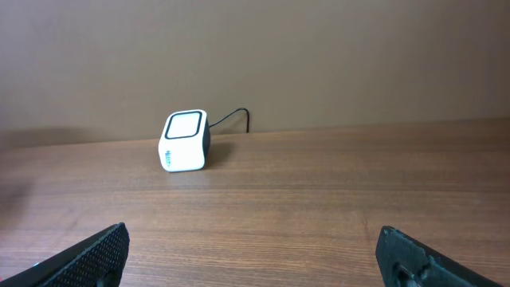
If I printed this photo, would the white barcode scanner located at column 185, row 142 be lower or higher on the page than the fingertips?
The white barcode scanner located at column 185, row 142 is higher in the photo.
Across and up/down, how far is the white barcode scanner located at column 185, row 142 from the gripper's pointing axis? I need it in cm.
Aligning the claw with the white barcode scanner located at column 185, row 142 in the end effector's frame takes 13.1 centimeters left and 13.4 centimeters down.
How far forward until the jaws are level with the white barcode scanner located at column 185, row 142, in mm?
Something like 378 millimeters.
